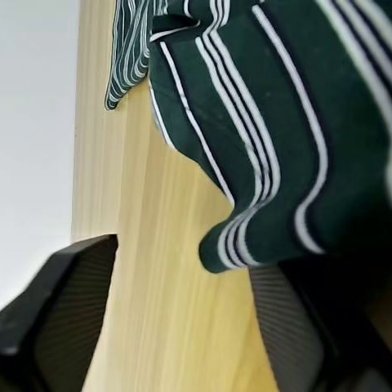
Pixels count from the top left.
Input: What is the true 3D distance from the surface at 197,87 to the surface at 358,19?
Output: 2.5 inches
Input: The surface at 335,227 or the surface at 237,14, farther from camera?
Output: the surface at 237,14
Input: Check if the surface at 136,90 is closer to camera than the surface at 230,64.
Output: no
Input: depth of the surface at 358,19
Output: 2.6 inches
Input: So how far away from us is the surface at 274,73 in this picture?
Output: 3.4 inches
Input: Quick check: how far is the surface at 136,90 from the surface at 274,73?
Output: 6.5 inches
